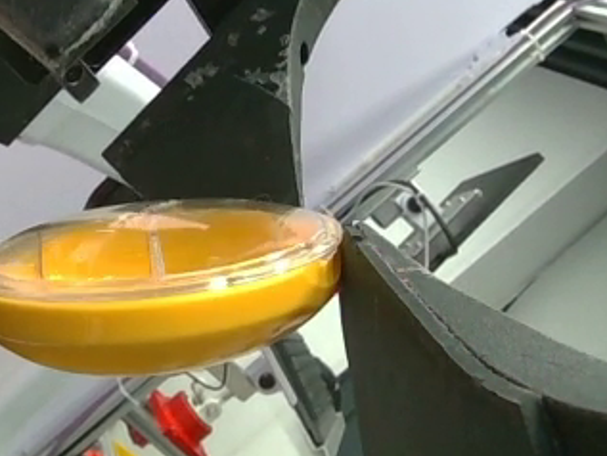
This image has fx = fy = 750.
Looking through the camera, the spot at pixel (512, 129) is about 11.8 feet away.
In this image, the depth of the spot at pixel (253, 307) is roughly 0.4 feet.
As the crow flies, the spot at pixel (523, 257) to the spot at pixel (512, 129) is 2.1 feet.
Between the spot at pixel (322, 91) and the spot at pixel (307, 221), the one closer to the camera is the spot at pixel (307, 221).
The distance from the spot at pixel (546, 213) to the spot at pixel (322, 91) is 8.5 feet.
